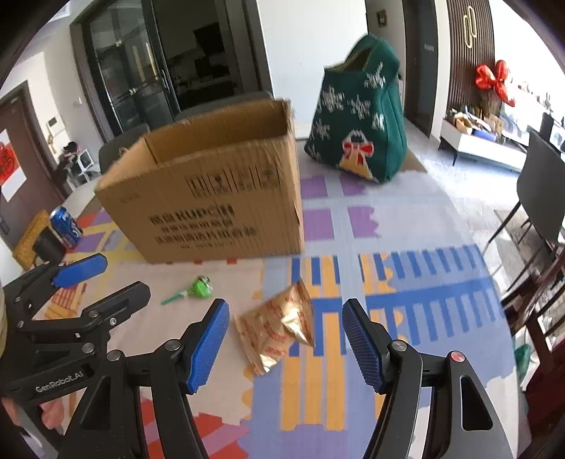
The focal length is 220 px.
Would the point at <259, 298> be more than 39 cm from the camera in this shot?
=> No.
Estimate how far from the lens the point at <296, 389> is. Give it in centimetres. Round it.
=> 16 cm.
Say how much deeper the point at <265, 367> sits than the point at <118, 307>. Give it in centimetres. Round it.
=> 8 cm.
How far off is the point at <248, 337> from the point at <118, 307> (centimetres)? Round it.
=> 13 cm.
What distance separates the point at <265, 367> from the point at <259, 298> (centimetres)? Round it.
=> 8 cm.
